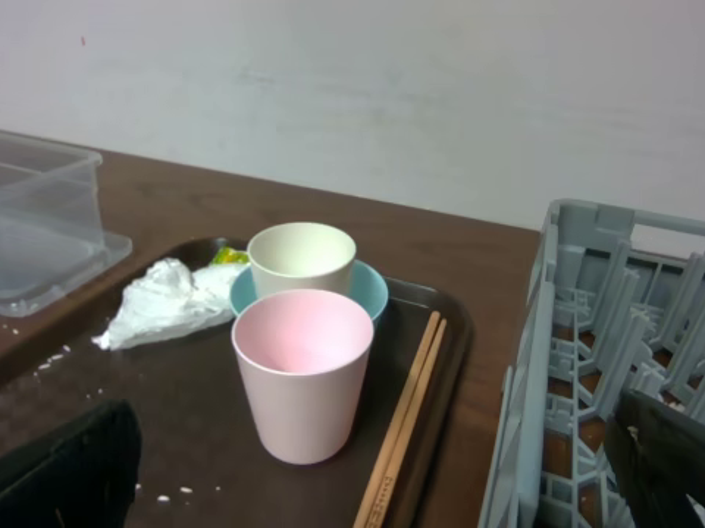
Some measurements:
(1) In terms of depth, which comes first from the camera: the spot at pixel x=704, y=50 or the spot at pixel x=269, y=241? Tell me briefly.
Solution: The spot at pixel x=269, y=241 is closest.
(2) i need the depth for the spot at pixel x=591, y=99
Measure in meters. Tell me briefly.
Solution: 0.508m.
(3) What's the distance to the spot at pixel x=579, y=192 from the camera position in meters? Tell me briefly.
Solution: The depth is 0.556m.
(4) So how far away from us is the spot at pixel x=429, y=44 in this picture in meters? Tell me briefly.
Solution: That's 0.546m.
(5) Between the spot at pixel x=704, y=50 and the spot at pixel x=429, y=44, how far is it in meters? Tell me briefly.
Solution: It comes to 0.277m.
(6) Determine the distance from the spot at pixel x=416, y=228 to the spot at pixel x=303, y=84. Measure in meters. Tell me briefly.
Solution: Best guess: 0.242m.
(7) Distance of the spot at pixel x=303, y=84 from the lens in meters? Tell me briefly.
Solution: I'd estimate 0.623m.
